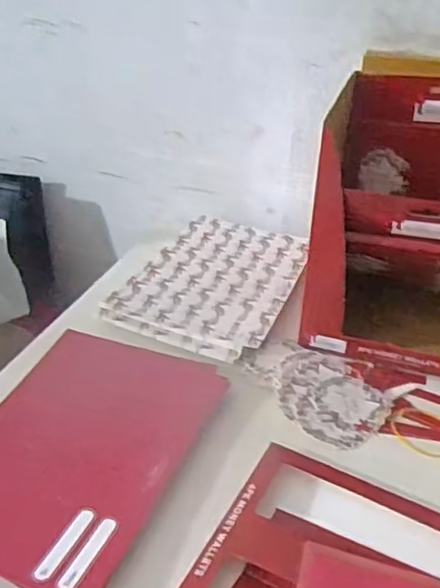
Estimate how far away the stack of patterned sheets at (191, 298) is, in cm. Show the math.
Edges: (111, 291), (262, 344)
Real size ≈ 19.7 cm
Size in the image = √((262 - 111)² + (344 - 291)²) = 160 px
Focal length ≈ 630 px
Distance from the camera = focal length × real size / size in the image = 630 × 19.7 / 160 = 77.6 cm
